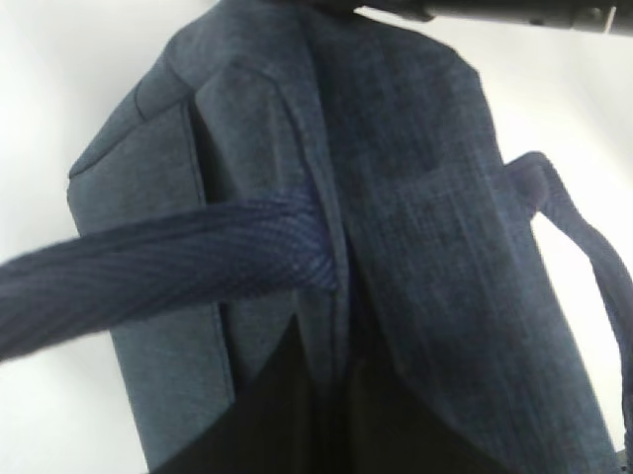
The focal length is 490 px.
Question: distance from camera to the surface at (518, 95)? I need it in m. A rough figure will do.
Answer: 0.34

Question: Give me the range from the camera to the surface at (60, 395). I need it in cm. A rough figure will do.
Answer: 23

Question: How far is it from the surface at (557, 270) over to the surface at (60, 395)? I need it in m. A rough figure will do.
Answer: 0.32

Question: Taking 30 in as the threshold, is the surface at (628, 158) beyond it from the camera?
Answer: no

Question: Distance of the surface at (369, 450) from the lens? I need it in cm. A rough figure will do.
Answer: 7

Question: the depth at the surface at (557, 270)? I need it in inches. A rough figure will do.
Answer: 14

